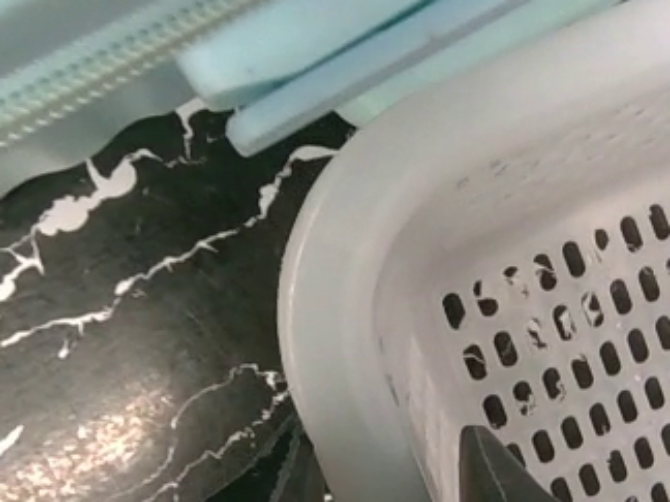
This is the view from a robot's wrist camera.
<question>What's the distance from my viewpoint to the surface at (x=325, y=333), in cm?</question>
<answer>13.3 cm</answer>
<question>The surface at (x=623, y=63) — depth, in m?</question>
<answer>0.132 m</answer>
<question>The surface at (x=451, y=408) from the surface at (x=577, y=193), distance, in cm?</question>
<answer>6.1 cm</answer>
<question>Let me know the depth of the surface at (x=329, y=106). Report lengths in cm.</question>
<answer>13.6 cm</answer>
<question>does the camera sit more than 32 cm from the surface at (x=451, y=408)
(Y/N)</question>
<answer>N</answer>
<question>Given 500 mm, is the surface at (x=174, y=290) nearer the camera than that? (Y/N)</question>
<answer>Y</answer>
